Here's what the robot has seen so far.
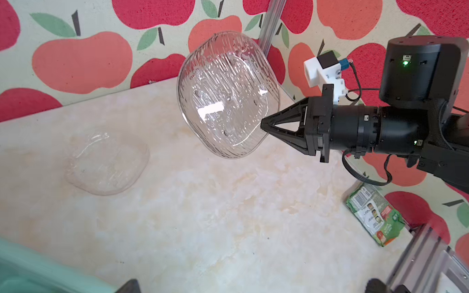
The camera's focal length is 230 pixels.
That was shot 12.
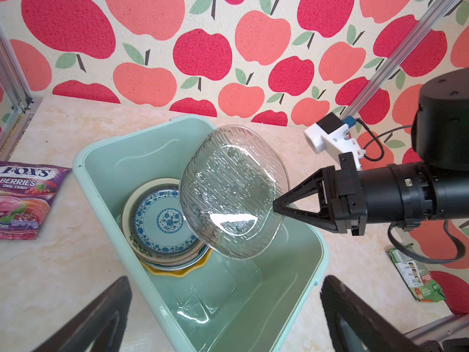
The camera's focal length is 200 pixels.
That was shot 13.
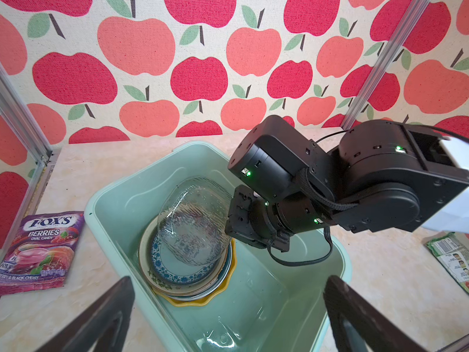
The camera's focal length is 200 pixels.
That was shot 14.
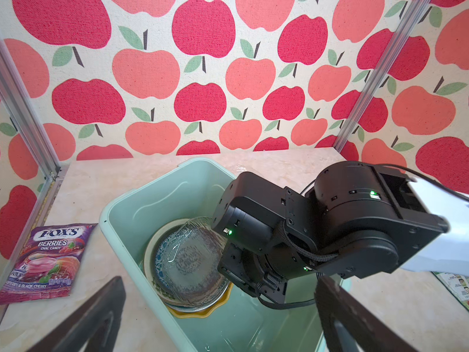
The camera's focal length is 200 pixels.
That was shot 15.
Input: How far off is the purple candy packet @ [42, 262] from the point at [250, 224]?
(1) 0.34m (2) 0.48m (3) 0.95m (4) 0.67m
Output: 2
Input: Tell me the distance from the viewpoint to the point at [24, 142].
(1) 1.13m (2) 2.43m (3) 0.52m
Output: 3
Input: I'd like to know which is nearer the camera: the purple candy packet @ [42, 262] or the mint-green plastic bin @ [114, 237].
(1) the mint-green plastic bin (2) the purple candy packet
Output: 1
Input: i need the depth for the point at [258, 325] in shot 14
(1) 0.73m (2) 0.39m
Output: 2
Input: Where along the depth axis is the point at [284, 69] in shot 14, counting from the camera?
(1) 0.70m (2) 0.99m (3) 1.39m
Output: 1
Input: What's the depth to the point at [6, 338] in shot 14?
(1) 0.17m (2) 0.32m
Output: 2
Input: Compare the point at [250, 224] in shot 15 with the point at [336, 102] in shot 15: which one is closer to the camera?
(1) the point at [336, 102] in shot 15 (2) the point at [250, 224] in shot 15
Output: 2
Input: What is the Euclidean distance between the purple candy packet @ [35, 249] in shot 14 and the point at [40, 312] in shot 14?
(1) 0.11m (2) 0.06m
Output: 1
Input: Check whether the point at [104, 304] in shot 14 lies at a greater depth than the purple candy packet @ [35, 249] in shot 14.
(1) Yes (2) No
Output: 2
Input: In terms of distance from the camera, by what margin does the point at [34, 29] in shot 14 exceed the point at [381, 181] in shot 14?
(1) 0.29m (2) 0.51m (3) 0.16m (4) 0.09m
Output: 1
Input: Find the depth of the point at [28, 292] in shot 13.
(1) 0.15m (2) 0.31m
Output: 2
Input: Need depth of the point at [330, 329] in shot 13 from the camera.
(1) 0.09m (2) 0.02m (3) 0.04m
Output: 1
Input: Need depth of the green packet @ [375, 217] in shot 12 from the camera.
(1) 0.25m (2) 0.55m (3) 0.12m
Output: 2
